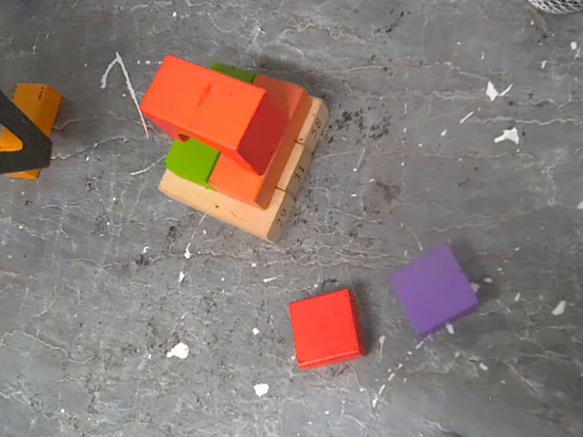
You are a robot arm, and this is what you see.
In the picture, would the purple cube @ (436, 296) be moved right or left to get to the red cube @ (322, 318)? left
Does the purple cube @ (436, 296) measure more than 0.7 inches in width? Yep.
The gripper's maximum opening is 0.7 inches. Is the red cube @ (322, 318) too wide to go between the fingers? Yep.
